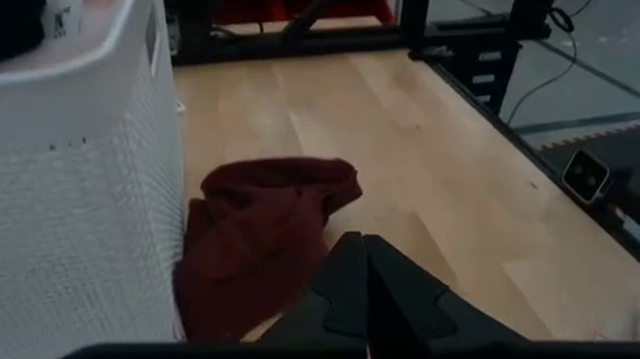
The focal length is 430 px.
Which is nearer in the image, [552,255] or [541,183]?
[552,255]

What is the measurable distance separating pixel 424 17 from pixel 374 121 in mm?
302

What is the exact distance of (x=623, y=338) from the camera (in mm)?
286

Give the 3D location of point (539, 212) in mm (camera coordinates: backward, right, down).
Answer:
(-413, 215, 32)

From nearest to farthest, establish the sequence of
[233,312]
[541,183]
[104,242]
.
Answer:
[104,242]
[233,312]
[541,183]

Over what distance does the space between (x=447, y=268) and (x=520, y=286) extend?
59 millimetres

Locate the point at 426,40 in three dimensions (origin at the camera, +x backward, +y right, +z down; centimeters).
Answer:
(-76.6, 19.2, -25.2)

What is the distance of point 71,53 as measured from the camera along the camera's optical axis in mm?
215

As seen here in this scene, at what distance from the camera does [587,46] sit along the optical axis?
3.207 metres

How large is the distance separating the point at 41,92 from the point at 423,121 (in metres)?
0.478

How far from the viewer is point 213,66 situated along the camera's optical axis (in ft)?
2.235

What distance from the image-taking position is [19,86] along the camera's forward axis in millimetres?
128

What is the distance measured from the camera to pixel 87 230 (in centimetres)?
17.1

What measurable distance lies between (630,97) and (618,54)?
0.782 meters

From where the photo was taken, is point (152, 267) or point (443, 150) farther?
point (443, 150)

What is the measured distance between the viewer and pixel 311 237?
0.326 metres

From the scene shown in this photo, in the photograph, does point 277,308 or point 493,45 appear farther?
point 493,45

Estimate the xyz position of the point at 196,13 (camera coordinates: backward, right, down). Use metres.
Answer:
(-0.645, -0.186, -0.251)

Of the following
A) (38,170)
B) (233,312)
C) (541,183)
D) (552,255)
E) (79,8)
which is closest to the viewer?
(38,170)

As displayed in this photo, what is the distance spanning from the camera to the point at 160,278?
22.2 cm

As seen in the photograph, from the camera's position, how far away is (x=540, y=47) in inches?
125.30

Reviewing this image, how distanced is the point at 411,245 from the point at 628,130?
7.749 feet
